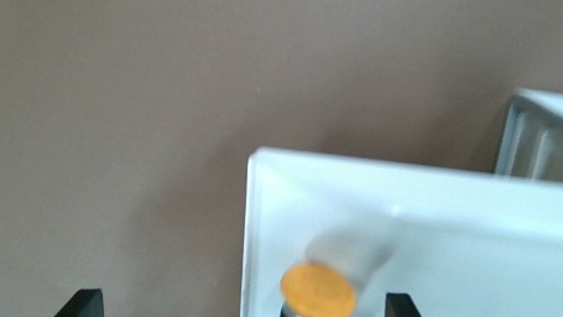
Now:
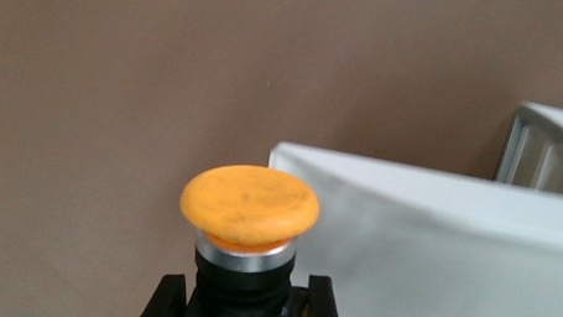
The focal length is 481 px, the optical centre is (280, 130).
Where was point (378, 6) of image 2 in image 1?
[361, 3]
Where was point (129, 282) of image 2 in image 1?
[134, 298]
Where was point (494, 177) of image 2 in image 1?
[492, 169]
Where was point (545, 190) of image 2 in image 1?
[542, 179]
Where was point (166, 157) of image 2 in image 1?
[162, 170]
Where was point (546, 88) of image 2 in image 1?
[538, 74]
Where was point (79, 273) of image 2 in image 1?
hidden
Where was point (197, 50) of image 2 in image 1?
[184, 60]
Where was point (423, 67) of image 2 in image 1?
[412, 61]
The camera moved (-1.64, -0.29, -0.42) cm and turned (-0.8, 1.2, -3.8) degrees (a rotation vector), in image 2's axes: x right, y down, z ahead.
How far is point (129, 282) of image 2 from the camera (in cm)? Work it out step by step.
Match in image 1: (134, 298)
Lens distortion: small
Without the rotation = (134, 298) rotated by (0.8, -1.2, 3.8) degrees = (113, 281)
Disparity in x = 113 - 129 = -16 px
Pixels from centre = 113 - 280 = -167 px
Depth = (focal length * move right - pixels from centre * move ahead) / disparity = (481 * (-1.64) - (-167) * (-0.42)) / (-16) = (-788.84 - 70.14) / (-16) = -858.98 / (-16) = 53.7 cm
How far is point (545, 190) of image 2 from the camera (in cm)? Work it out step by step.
Match in image 1: (542, 179)
Lens distortion: small
Without the rotation = (542, 179) rotated by (0.8, -1.2, 3.8) degrees = (525, 188)
Disparity in x = 525 - 545 = -20 px
Pixels from centre = 525 - 280 = 245 px
Depth = (focal length * move right - pixels from centre * move ahead) / disparity = (481 * (-1.64) - 245 * (-0.42)) / (-20) = (-788.84 - (-102.9)) / (-20) = -685.94 / (-20) = 34.3 cm
